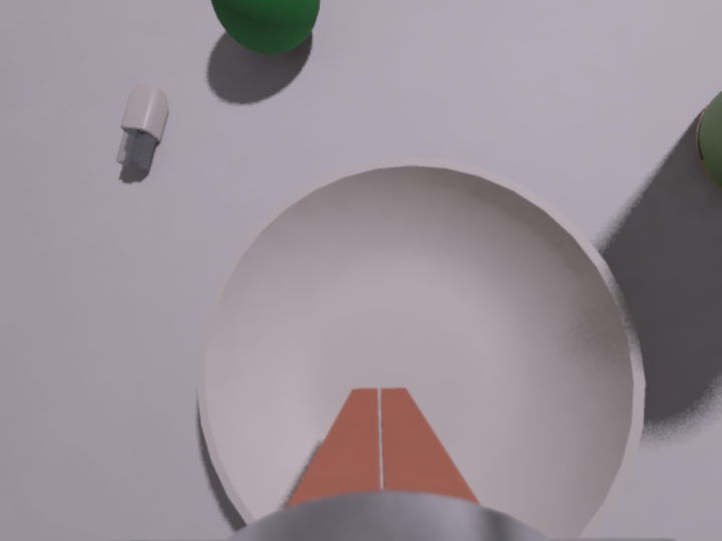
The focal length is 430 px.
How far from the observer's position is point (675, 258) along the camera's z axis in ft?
0.501

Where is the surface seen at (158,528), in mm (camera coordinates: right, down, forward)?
(-79, 101, 167)

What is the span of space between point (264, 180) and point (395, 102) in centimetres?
6.6

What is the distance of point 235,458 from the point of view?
5.60 inches

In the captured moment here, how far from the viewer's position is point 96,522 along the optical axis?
171 millimetres

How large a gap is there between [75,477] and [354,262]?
146 mm

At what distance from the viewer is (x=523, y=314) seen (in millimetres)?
151

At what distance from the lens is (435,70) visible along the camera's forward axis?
18.1cm

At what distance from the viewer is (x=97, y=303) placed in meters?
0.188

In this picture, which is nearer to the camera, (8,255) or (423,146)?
(423,146)

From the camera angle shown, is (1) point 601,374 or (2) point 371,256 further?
(2) point 371,256

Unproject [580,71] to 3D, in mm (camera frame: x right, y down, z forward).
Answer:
(88, -80, 171)

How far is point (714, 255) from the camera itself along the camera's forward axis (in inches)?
5.94

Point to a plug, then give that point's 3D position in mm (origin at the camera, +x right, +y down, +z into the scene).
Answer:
[141, 125], at (-96, -63, 186)

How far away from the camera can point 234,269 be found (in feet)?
0.492

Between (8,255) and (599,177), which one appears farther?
(8,255)

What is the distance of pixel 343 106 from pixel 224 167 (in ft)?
0.194

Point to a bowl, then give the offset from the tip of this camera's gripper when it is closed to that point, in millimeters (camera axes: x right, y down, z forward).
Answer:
(431, 324), offset (21, -18, 38)

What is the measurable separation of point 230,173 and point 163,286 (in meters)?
0.057
